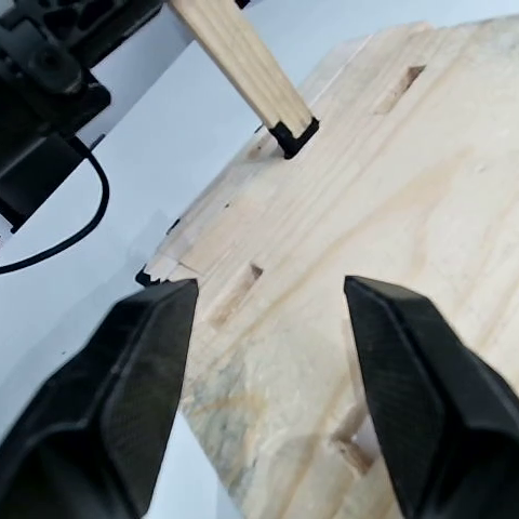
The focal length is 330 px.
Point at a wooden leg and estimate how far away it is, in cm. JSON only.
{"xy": [233, 48], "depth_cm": 16.9}
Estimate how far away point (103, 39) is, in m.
0.139
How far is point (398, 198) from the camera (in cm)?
13.3
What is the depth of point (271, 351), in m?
0.126
